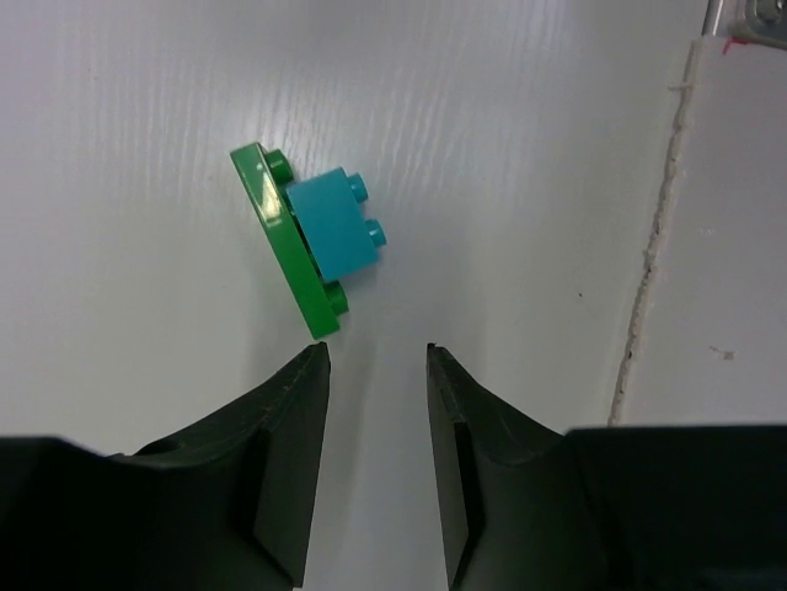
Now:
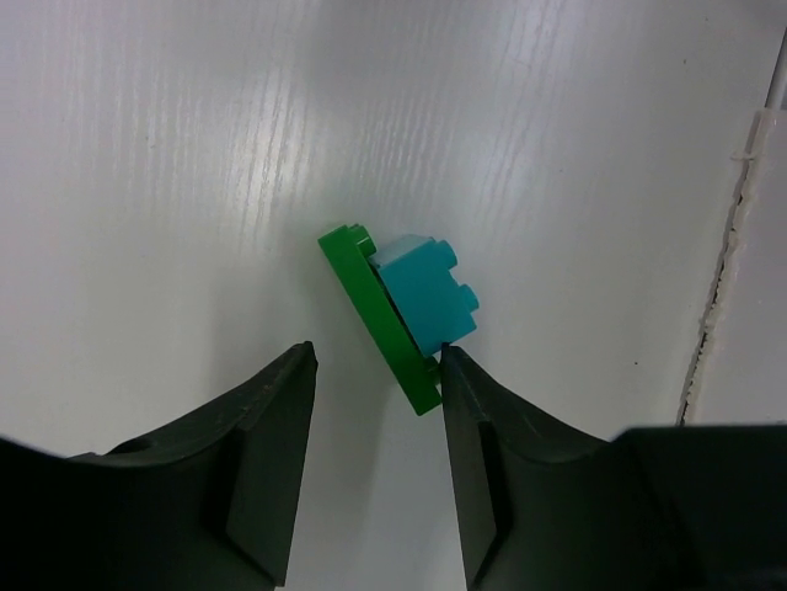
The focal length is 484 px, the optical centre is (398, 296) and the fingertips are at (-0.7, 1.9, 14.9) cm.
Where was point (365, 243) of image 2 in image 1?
[280, 167]
